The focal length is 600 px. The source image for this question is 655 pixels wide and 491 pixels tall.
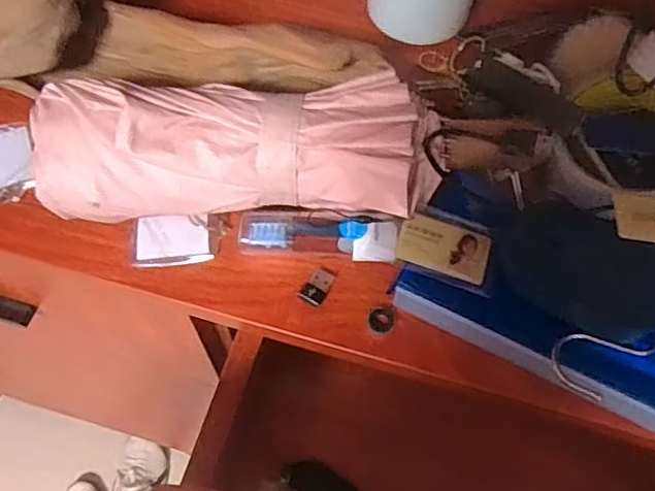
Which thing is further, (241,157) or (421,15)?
(421,15)

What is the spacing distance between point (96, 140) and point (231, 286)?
10.9 centimetres

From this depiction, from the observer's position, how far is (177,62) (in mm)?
376

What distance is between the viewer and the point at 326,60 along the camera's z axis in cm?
35.2

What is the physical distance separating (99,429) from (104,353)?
21.0cm

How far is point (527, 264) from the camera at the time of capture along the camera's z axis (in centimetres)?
33.3

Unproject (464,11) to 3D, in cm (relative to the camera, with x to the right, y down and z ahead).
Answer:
(9.8, -16.7, 42.8)

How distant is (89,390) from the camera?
4.537 ft

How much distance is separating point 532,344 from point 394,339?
0.246ft

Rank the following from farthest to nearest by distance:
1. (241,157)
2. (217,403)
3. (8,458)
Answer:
(8,458) → (217,403) → (241,157)

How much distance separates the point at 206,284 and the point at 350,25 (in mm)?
226

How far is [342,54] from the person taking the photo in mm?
355

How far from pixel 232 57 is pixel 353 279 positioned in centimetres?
15.4

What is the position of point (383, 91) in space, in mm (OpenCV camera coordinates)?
(31, -85, 331)

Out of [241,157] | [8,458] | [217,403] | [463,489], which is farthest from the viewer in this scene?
[8,458]

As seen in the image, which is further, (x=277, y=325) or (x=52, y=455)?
(x=52, y=455)

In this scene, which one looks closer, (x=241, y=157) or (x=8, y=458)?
(x=241, y=157)

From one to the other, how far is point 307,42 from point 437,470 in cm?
35.5

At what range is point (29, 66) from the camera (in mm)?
346

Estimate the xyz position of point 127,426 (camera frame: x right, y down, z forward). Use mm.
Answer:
(-465, 421, 1396)

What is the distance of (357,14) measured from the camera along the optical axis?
1.470 feet

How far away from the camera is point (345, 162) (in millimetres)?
317

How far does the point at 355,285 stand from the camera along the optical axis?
353 millimetres
